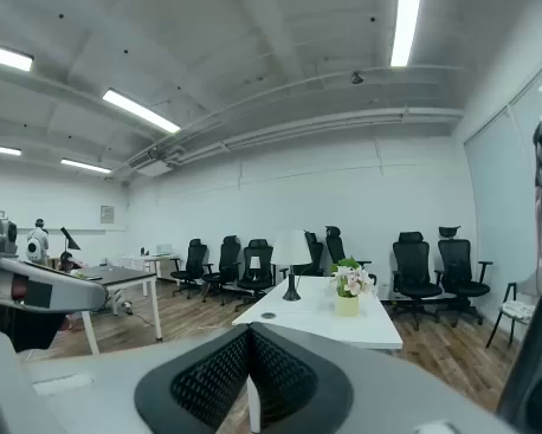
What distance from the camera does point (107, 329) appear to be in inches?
54.77

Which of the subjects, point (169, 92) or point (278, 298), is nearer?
point (278, 298)

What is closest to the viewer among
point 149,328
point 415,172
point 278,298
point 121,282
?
point 278,298

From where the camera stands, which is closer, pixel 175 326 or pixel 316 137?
pixel 175 326

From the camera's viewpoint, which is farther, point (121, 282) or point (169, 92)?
point (169, 92)

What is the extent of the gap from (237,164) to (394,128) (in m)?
2.827

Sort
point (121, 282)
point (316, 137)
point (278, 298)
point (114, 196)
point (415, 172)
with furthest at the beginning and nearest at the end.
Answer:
point (114, 196) > point (316, 137) > point (415, 172) > point (121, 282) > point (278, 298)

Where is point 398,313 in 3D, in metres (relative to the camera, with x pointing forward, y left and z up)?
(1.924, -1.721, -1.231)

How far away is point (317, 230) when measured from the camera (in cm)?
274.0

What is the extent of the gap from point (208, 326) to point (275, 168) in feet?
8.744

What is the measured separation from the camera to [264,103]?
2.607 m

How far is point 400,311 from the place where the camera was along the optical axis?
194.6cm

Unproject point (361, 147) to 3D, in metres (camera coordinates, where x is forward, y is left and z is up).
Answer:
(2.664, -1.437, 1.120)

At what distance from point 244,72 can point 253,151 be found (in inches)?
54.41

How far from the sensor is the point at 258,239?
9.686 ft

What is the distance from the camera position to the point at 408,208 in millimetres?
2291

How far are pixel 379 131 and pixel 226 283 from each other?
3.561 m

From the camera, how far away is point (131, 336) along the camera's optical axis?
138.4 cm

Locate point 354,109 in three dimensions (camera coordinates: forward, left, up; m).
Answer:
(2.570, -1.338, 1.725)

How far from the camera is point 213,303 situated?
8.429 feet

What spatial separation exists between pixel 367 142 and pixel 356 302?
2785mm

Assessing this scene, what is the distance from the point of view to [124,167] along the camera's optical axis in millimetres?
3933

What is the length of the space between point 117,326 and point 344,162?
3954 mm
